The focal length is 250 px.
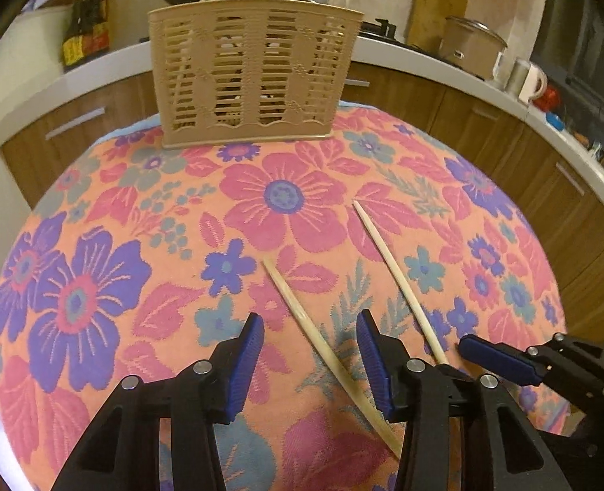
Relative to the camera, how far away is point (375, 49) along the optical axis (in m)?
0.346

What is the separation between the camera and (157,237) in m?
0.155

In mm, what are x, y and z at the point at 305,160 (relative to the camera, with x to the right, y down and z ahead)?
(3, -79, 227)

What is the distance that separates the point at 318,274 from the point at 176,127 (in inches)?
7.80

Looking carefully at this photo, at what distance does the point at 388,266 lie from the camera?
164 mm

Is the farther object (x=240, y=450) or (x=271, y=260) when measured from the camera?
(x=271, y=260)

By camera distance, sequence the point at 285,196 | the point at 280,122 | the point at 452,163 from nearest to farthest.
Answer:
1. the point at 285,196
2. the point at 280,122
3. the point at 452,163

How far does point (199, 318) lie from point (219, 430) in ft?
0.200

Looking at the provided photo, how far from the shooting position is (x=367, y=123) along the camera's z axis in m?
0.304

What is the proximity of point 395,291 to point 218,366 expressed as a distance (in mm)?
117

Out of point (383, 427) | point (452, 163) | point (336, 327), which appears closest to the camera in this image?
point (383, 427)

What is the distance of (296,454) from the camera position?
0.089 meters

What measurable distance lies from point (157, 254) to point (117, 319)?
50 millimetres

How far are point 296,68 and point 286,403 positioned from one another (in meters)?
0.250

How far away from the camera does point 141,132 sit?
0.794 ft

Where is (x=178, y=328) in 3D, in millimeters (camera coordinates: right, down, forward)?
(-68, 45, 121)

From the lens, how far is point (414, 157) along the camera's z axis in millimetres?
267

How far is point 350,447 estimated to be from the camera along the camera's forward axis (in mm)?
93

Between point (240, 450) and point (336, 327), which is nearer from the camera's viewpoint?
point (240, 450)

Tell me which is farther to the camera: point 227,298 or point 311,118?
point 311,118

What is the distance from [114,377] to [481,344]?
21.1 cm

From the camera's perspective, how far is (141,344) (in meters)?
0.111

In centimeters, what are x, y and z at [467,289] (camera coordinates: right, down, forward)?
(12.6, 3.2, 16.0)
